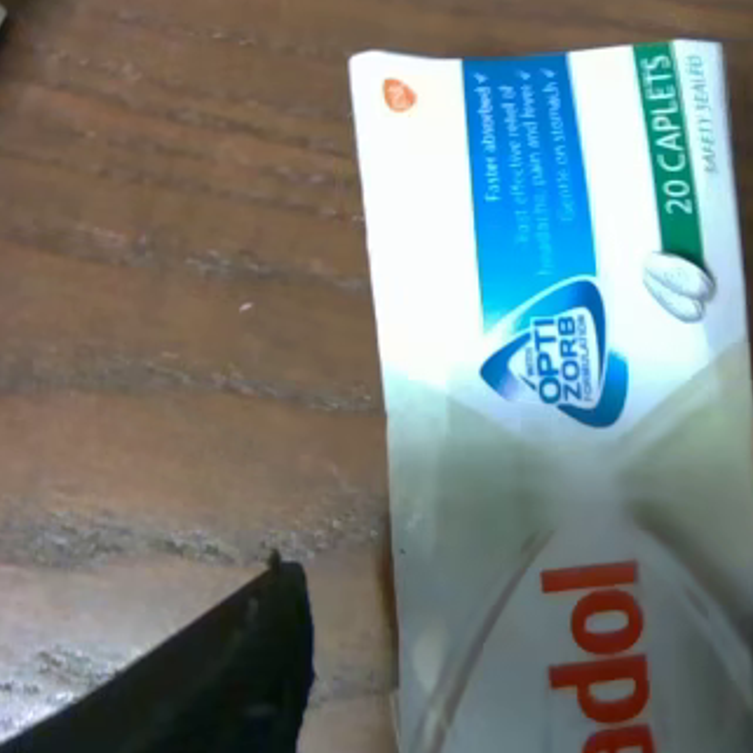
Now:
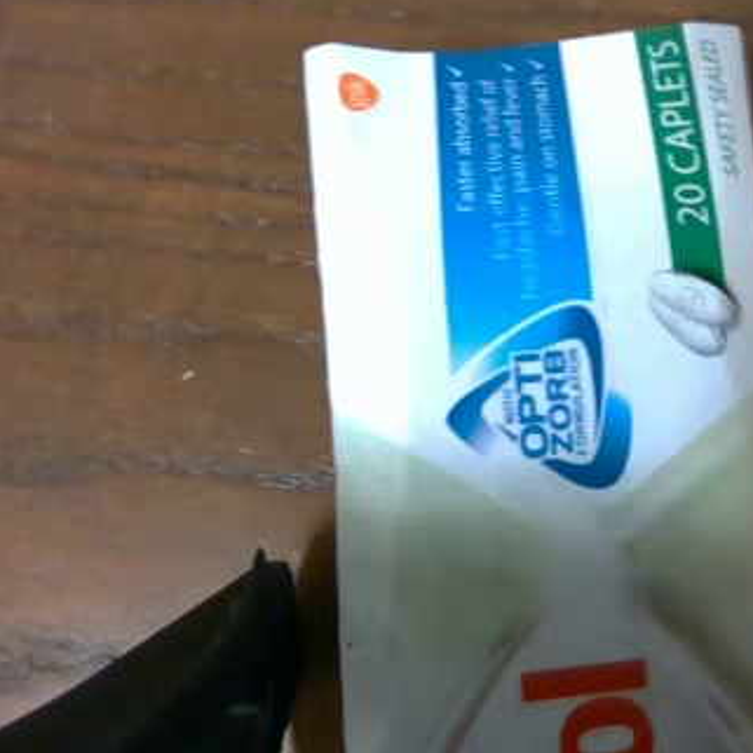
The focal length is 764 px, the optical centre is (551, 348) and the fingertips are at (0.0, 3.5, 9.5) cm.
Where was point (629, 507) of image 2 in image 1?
[625, 444]
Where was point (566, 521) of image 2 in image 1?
[575, 454]
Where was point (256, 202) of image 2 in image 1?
[313, 160]
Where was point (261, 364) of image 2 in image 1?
[311, 302]
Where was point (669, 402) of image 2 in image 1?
[657, 359]
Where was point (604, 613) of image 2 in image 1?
[604, 526]
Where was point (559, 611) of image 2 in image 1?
[570, 524]
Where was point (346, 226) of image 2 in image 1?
[393, 210]
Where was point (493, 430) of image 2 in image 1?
[517, 380]
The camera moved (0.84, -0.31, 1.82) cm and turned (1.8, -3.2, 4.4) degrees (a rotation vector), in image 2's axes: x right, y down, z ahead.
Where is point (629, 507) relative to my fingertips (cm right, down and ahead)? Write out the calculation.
Match in image 1: (625, 444)
Lens distortion: small
Corrected for the turn = (625, 444) rotated by (-1.8, 3.2, -4.4) degrees = (677, 462)
Disparity in x = 677 - 629 = 48 px
Pixels from centre = 677 - 551 = 126 px
Depth = (focal length * move right - pixels from centre * move ahead) / disparity = (764 * 0.84 - 126 * 1.82) / 48 = (641.76 - 229.32) / 48 = 412.44 / 48 = 8.6 cm
Right of the camera = (x - centre x) * depth / focal length = (629 - 551) * 8.6 / 764 = 0.9 cm
Down from the camera = (y - centre y) * depth / focal length = (507 - 348) * 8.6 / 764 = 1.8 cm
From the fingertips = (right, down, depth) - fingertips = (0.9, 1.8, 8.6) - (0.0, 3.5, 9.5) = (0.9, -1.7, -0.9) cm
Would closing now pinch that exact spot? no
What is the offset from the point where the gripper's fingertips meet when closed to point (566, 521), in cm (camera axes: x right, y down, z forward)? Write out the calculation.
Match in image 1: (575, 454)
Lens distortion: small
Corrected for the turn = (575, 454) rotated by (-1.8, 3.2, -4.4) degrees = (627, 475)
Disparity in x = 627 - 566 = 61 px
Pixels from centre = 627 - 551 = 76 px
Depth = (focal length * move right - pixels from centre * move ahead) / disparity = (764 * 0.84 - 76 * 1.82) / 61 = (641.76 - 138.32) / 61 = 503.44 / 61 = 8.3 cm
Right of the camera = (x - centre x) * depth / focal length = (566 - 551) * 8.3 / 764 = 0.2 cm
Down from the camera = (y - centre y) * depth / focal length = (521 - 348) * 8.3 / 764 = 1.9 cm
From the fingertips = (right, down, depth) - fingertips = (0.2, 1.9, 8.3) - (0.0, 3.5, 9.5) = (0.2, -1.6, -1.2) cm
Would closing now pinch that exact spot? no
